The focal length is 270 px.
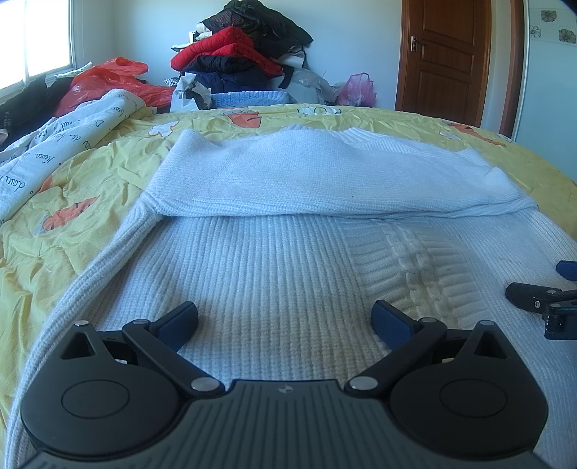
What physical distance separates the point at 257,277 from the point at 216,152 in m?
0.178

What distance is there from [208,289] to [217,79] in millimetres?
1548

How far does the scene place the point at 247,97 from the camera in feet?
2.444

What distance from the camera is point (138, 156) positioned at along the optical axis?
13.15 inches

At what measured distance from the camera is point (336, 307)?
146 mm

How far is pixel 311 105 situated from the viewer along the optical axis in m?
0.614

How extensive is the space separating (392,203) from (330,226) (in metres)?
0.057

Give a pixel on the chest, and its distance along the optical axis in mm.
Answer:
(324, 180), 237 mm

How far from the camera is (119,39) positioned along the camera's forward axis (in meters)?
1.751

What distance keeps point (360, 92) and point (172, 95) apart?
61.41 inches

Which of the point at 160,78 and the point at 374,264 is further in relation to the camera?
the point at 160,78

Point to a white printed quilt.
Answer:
[54,152]

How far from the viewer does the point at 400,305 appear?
0.149 m

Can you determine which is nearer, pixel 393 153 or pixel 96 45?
pixel 393 153

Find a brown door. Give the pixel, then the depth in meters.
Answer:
(443, 54), 1.604 meters

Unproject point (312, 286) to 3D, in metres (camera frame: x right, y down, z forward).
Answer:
(0.017, 0.027, 0.159)

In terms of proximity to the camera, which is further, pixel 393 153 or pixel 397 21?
pixel 397 21

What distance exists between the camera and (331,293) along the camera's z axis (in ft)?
0.507

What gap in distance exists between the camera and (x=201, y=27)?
56.04 inches

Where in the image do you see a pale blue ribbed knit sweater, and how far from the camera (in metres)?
(274,260), 0.176 metres

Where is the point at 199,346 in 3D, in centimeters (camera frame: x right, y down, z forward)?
(-4.3, 5.4, 12.6)
